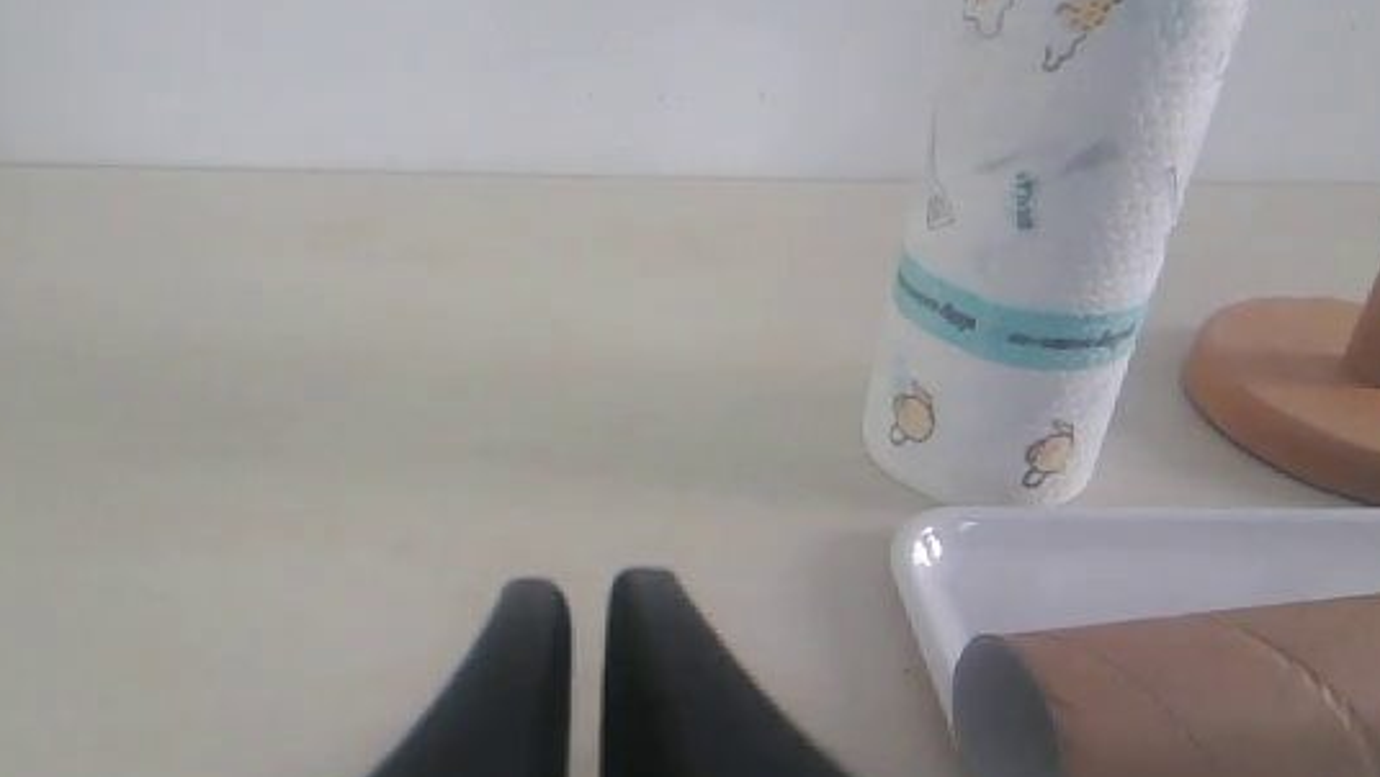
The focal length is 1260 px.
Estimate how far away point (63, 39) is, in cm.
62.6
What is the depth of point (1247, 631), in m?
0.31
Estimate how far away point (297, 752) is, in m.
0.33
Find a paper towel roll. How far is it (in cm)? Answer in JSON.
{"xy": [1069, 163], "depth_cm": 37.3}
